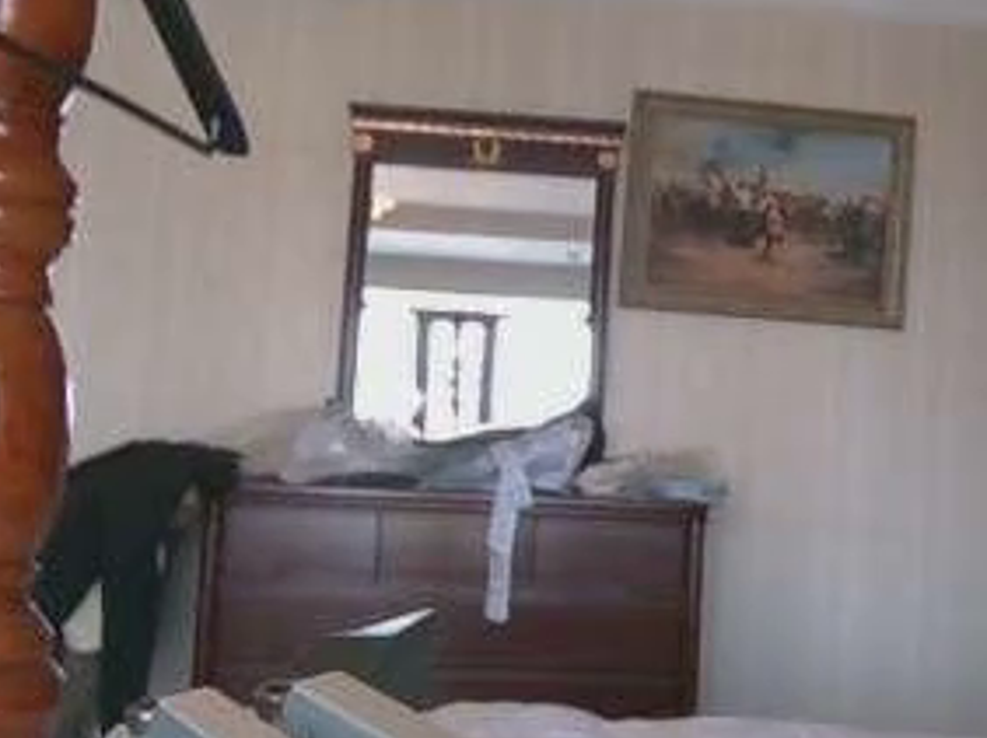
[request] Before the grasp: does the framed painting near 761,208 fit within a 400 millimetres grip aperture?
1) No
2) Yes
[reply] 1)
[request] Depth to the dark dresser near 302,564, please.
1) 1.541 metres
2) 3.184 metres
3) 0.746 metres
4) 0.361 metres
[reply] 2)
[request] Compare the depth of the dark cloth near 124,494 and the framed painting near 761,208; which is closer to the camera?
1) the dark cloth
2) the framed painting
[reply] 1)
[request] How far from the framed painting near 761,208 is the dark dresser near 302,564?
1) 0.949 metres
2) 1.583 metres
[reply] 2)
